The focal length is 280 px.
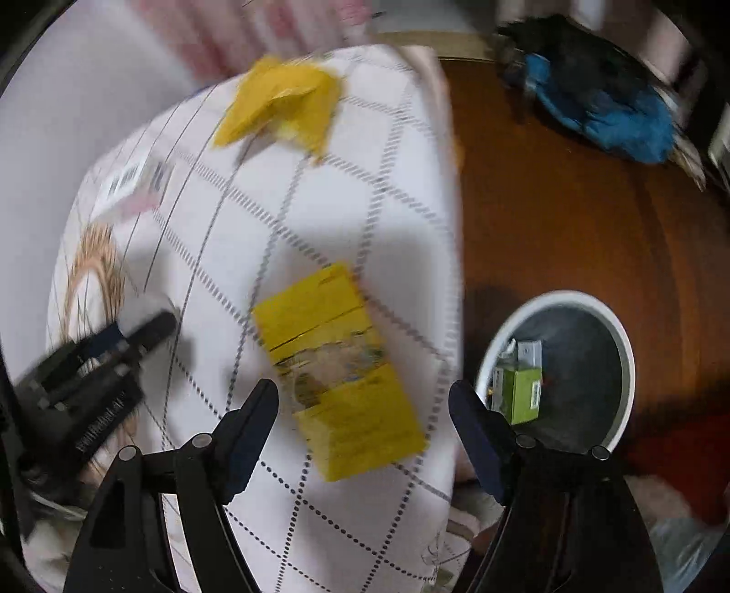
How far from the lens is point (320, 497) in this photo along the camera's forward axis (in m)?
0.132

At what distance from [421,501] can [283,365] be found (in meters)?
0.106

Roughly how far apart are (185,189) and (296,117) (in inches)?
4.63

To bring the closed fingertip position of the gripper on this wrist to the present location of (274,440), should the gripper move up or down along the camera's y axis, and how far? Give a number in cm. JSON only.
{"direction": "down", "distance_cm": 3.8}

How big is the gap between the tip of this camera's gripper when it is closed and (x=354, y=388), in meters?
0.006

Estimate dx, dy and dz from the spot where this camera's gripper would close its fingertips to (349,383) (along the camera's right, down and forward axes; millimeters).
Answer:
(-7, -1, 5)

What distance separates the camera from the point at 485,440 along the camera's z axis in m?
0.075

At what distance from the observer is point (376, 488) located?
128 millimetres

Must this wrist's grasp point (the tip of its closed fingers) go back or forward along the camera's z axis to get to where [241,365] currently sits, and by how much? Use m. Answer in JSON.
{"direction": "forward", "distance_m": 0.023}

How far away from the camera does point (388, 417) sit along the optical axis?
130mm

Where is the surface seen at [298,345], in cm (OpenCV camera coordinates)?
(-3.2, 1.8, 14.1)

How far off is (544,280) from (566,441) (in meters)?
0.365

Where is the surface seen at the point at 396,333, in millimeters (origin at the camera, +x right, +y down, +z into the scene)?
(17, 12, 139)

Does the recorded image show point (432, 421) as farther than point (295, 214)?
No

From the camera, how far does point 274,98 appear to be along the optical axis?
0.129 m

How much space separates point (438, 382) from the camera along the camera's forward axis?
0.438 ft

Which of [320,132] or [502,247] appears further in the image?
[502,247]

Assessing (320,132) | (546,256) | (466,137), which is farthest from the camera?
(466,137)

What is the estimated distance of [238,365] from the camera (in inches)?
6.01

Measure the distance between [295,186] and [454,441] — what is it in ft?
0.581

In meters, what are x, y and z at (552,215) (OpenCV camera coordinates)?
(0.469, -0.231, 0.548)

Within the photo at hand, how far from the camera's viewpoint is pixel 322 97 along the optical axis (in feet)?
0.462

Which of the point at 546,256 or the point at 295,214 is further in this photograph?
the point at 546,256

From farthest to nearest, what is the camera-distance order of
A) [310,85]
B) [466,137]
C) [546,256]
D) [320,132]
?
[466,137] > [546,256] > [320,132] > [310,85]

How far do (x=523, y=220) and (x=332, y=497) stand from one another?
2.185 feet

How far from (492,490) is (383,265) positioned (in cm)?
11.5

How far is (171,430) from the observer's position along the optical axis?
0.514 feet
